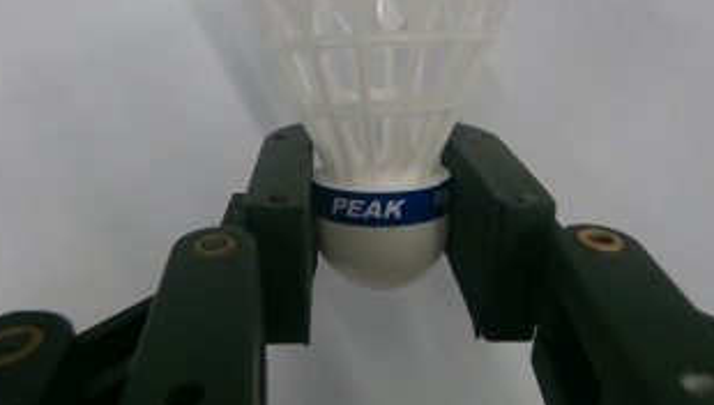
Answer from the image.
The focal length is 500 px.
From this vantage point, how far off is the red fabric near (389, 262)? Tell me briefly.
I can't find the red fabric in this picture.
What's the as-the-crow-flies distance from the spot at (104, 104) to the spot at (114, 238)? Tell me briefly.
I get 3.6 centimetres.
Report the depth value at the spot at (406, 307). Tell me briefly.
13.1 centimetres from the camera.
